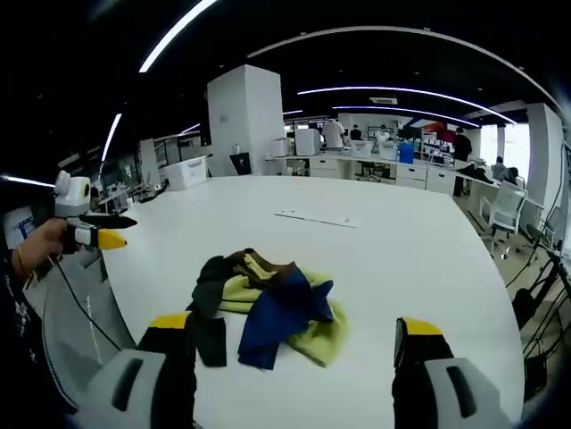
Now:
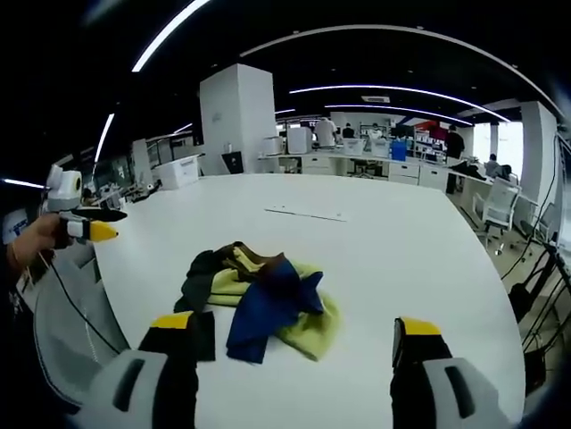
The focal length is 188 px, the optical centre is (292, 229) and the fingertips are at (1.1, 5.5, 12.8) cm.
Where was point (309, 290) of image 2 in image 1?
[319, 299]
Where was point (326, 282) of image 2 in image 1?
[336, 291]
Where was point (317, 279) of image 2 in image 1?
[327, 288]
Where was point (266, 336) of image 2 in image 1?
[277, 343]
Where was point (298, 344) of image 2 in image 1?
[307, 351]
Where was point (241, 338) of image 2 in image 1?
[252, 345]
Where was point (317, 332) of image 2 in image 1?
[326, 340]
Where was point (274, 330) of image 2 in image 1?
[284, 337]
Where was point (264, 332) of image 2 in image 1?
[275, 339]
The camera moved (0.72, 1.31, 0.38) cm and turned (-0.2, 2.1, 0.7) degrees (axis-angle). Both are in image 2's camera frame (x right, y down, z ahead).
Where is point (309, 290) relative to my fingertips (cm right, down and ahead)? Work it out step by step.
Same point in image 1: (319, 299)
Lens distortion: small
With the camera's turn undone = (319, 299) rotated by (0.2, -2.1, -0.7) degrees = (313, 298)
Disparity in y = 298 - 290 = 8 px, too small to triangulate
Depth by eye ≈ 24.3 cm
Right of the camera ≈ 2.2 cm
Down from the camera ≈ 8.2 cm
From the fingertips = (right, down, depth) - fingertips = (2.2, 8.2, 24.3) - (1.1, 5.5, 12.8) = (1.1, 2.7, 11.5) cm
Between the fingers? no
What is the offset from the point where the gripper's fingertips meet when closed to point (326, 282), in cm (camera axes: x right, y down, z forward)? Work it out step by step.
Same point in image 1: (336, 291)
Lens distortion: small
With the camera's turn undone = (336, 291) rotated by (0.2, -2.1, -0.7) degrees = (329, 289)
Disparity in y = 289 - 282 = 7 px, too small to triangulate
Depth by eye ≈ 31.8 cm
Right of the camera ≈ 5.8 cm
Down from the camera ≈ 9.3 cm
From the fingertips = (right, down, depth) - fingertips = (5.8, 9.3, 31.8) - (1.1, 5.5, 12.8) = (4.7, 3.8, 19.0) cm
Between the fingers? no
